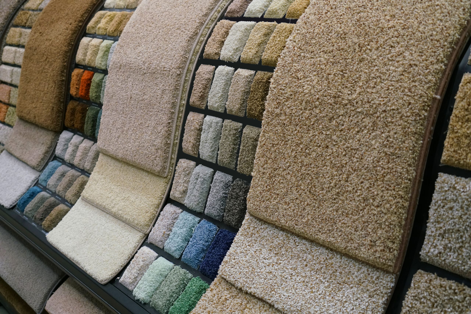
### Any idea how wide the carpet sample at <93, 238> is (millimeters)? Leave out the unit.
323

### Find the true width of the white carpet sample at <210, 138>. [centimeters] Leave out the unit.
6.5

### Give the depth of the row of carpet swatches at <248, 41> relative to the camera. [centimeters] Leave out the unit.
163.1

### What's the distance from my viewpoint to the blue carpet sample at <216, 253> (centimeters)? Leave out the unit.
161.3

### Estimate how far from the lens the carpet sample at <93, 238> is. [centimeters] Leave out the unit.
194.0

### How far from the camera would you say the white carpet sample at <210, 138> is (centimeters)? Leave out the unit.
170.2

